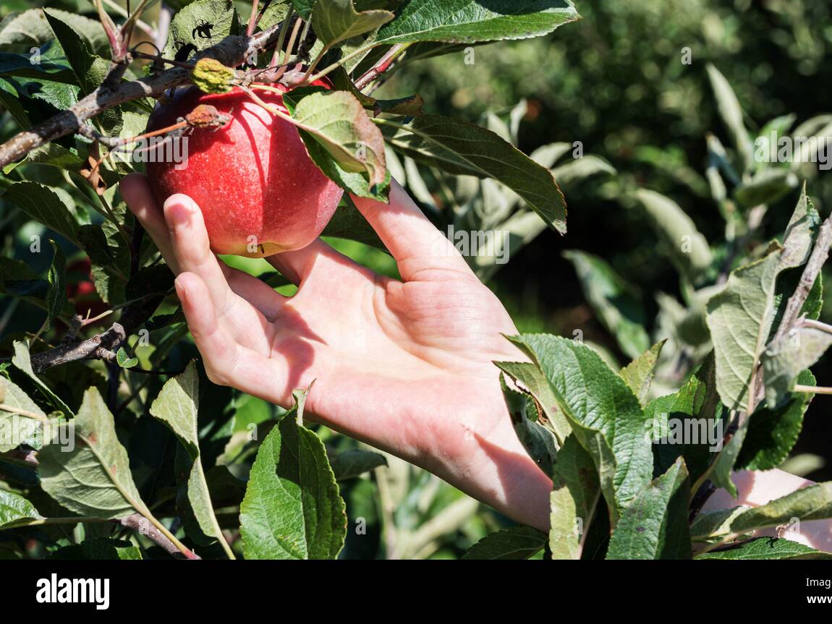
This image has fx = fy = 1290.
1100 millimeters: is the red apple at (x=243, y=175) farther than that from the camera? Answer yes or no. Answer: No
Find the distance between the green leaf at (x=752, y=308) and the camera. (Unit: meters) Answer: 0.432 meters
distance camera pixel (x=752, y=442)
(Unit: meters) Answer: 0.431 meters
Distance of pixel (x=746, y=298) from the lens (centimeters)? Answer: 43.1 centimeters
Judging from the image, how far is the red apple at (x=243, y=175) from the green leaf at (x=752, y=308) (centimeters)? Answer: 19.4 centimeters
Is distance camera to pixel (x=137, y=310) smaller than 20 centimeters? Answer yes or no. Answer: No
